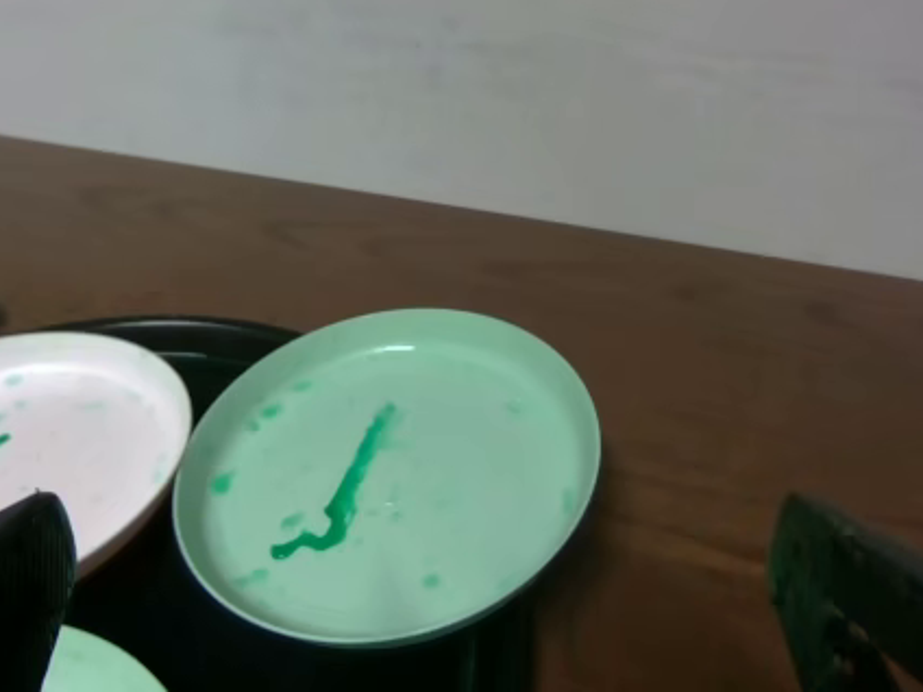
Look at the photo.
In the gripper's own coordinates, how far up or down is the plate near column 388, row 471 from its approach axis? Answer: down 0.132 m
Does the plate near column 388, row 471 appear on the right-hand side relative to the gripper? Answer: nope
